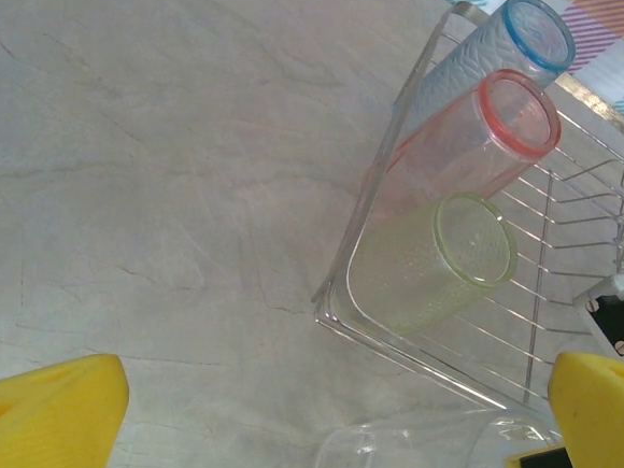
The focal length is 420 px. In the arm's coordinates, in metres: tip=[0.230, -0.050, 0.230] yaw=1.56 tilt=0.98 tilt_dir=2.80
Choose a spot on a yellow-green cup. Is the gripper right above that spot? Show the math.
Yellow-green cup: at (437, 260)
Spot straight below the gripper: (190, 406)
Offset right in the image ≈ 0.097 m
Offset up in the image ≈ 0.068 m
Image right, in the arm's axes = (cos(yaw), sin(yaw)) = (cos(1.56), sin(1.56)) = (0.011, 1.000)
Image up, in the arm's axes = (-sin(yaw), cos(yaw)) = (-1.000, 0.011)
Move = offset right × image right + offset up × image up = 0.097 × (0.011, 1.000) + 0.068 × (-1.000, 0.011) = (-0.067, 0.098) m
Target = tip + move = (0.230, -0.050) + (-0.067, 0.098) = (0.163, 0.048) m
Distance to move = √((-0.067)² + 0.098²) = 0.119 m
Lined up (within 0.02 m)? 0.119 ≥ 0.02, so no
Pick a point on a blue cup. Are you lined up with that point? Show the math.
Blue cup: at (512, 48)
Spot straight below the gripper: (190, 406)
Offset right in the image ≈ 0.157 m
Offset up in the image ≈ 0.218 m
Image right, in the arm's axes = (cos(yaw), sin(yaw)) = (cos(1.56), sin(1.56)) = (0.011, 1.000)
Image up, in the arm's axes = (-sin(yaw), cos(yaw)) = (-1.000, 0.011)
Move = offset right × image right + offset up × image up = 0.157 × (0.011, 1.000) + 0.218 × (-1.000, 0.011) = (-0.216, 0.159) m
Target = tip + move = (0.230, -0.050) + (-0.216, 0.159) = (0.014, 0.109) m
Distance to move = √((-0.216)² + 0.159²) = 0.268 m
Lined up (within 0.02 m)? 0.268 ≥ 0.02, so no
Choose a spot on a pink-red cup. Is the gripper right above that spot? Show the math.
Pink-red cup: at (480, 141)
Spot straight below the gripper: (190, 406)
Offset right in the image ≈ 0.124 m
Offset up in the image ≈ 0.139 m
Image right, in the arm's axes = (cos(yaw), sin(yaw)) = (cos(1.56), sin(1.56)) = (0.011, 1.000)
Image up, in the arm's axes = (-sin(yaw), cos(yaw)) = (-1.000, 0.011)
Move = offset right × image right + offset up × image up = 0.124 × (0.011, 1.000) + 0.139 × (-1.000, 0.011) = (-0.138, 0.126) m
Target = tip + move = (0.230, -0.050) + (-0.138, 0.126) = (0.092, 0.076) m
Distance to move = √((-0.138)² + 0.126²) = 0.187 m
Lined up (within 0.02 m)? 0.187 ≥ 0.02, so no
